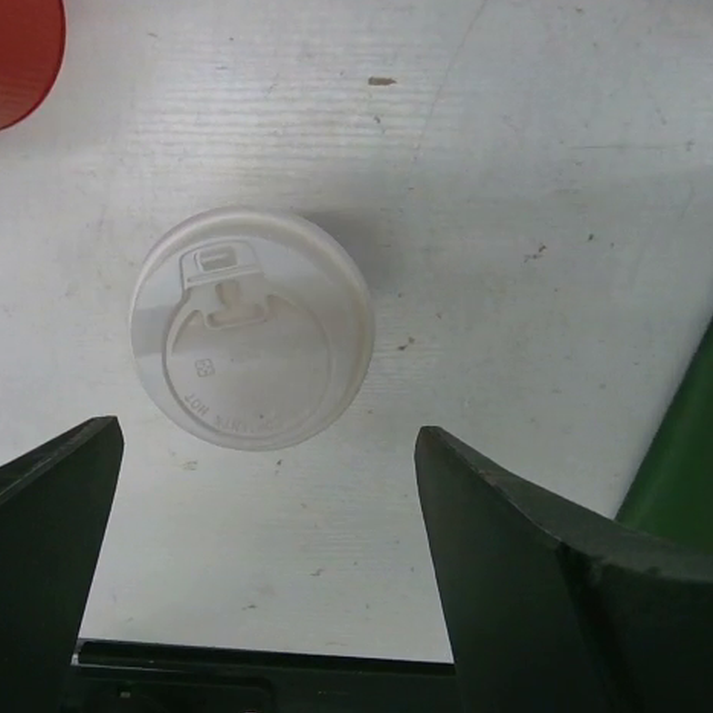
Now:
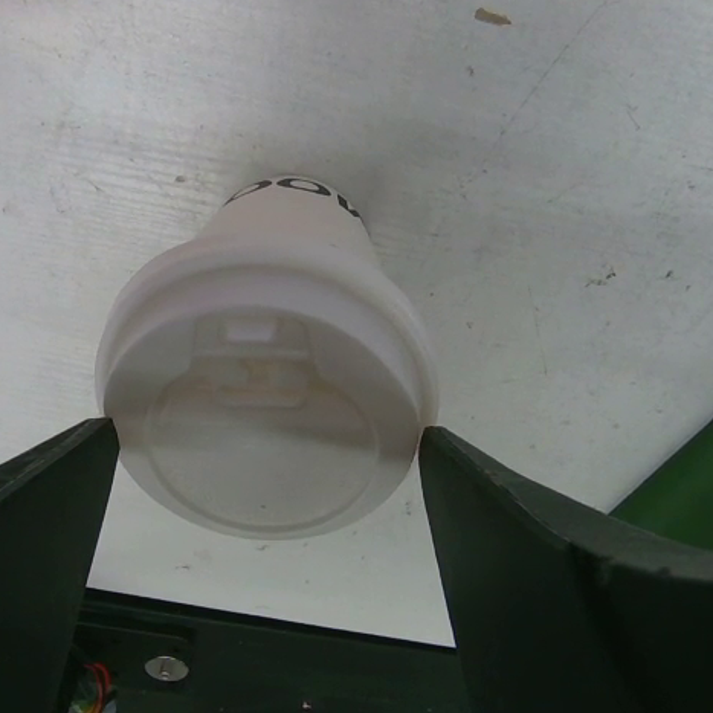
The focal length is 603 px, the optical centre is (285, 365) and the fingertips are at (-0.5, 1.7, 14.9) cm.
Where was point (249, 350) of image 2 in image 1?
[220, 274]
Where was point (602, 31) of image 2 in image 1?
[463, 70]
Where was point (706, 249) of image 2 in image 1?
[613, 210]
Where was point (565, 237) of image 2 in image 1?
[492, 225]
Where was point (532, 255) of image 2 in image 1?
[471, 245]
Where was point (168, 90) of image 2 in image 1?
[169, 182]
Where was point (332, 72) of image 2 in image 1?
[279, 144]
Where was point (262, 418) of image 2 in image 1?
[244, 336]
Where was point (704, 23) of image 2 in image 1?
[536, 47]
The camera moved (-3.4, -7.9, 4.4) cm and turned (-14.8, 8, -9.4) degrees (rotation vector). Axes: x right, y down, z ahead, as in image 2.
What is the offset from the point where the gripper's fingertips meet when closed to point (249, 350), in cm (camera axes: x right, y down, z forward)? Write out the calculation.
Match in image 1: (220, 274)
Lens distortion: small
With the camera's turn undone = (220, 274) rotated by (14.8, -8, 9.4) degrees = (155, 82)
Disparity in y = 82 - 350 = -268 px
Pixels from centre = 82 - 365 = -283 px
Depth = (focal length · move down - pixels from centre · move ahead) / disparity = (603 · (-7.9) - (-283) · 4.4) / (-268) = (-4763.7 - (-1245.2)) / (-268) = -3518.5 / (-268) = 13.1 cm
Right of the camera = (x - centre x) · depth / focal length = (249 - 285) · 13.1 / 603 = -0.8 cm
Down from the camera = (y - centre y) · depth / focal length = (350 - 365) · 13.1 / 603 = -0.3 cm
From the fingertips = (right, down, depth) - fingertips = (-0.8, -0.3, 13.1) - (-0.5, 1.7, 14.9) = (-0.3, -2.0, -1.8) cm
Between the fingers? no
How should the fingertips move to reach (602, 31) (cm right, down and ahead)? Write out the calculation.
Match in image 1: (463, 70)
Lens distortion: small
With the camera's turn undone = (463, 70) rotated by (14.8, -8, 9.4) degrees = (462, -104)
Disparity in x = 462 - 602 = -140 px
Pixels from centre = 462 - 285 = 177 px
Depth = (focal length · move right - pixels from centre · move ahead) / disparity = (603 · (-3.4) - 177 · 4.4) / (-140) = (-2050.2 - 778.8) / (-140) = -2829 / (-140) = 20.2 cm
Right of the camera ≈ 10.8 cm
Down from the camera ≈ -11.4 cm
From the fingertips = (right, down, depth) - fingertips = (10.8, -11.4, 20.2) - (-0.5, 1.7, 14.9) = (11.3, -13.1, 5.3) cm
Between the fingers? no
